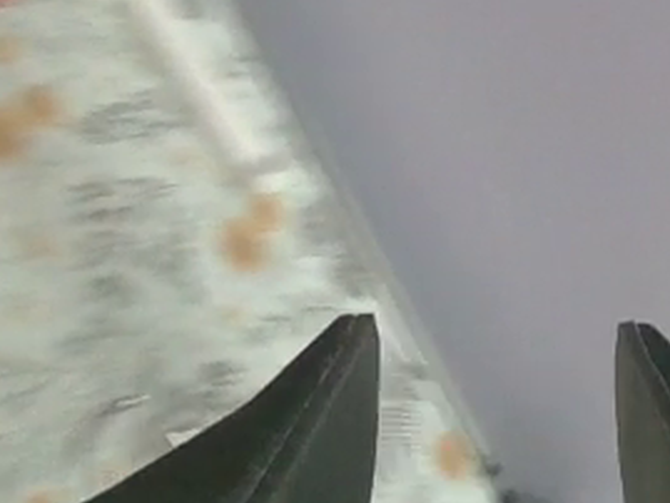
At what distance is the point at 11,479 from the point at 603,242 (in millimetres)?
456

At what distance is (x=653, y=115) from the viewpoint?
75.8 centimetres

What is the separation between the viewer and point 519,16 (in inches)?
30.87

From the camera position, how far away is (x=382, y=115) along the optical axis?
871 millimetres

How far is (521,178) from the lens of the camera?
82.9 cm

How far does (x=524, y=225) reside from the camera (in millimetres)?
842

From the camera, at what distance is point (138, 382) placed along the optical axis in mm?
648

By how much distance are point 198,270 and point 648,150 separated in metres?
0.334

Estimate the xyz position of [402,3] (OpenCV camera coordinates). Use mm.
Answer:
(54, -193, 827)

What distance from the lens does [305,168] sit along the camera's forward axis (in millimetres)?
831

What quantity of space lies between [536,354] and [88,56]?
0.421 metres

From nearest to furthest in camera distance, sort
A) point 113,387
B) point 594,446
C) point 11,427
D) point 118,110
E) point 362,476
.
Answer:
point 362,476 < point 11,427 < point 113,387 < point 118,110 < point 594,446

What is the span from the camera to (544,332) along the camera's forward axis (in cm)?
86.8

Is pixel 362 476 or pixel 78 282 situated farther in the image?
pixel 78 282

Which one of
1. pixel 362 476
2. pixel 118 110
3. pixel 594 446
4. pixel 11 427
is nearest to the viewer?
pixel 362 476

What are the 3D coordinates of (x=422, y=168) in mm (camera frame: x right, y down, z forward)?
(73, -68, 870)

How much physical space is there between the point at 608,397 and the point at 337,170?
29.3cm

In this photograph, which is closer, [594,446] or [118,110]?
[118,110]

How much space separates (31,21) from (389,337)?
347 mm

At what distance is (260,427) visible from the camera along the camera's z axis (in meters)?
0.106

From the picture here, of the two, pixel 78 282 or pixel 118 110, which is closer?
pixel 78 282

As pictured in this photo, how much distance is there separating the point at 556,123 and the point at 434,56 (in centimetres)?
11.0

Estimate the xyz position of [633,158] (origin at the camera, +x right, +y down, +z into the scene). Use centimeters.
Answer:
(22.4, -7.0, 77.7)
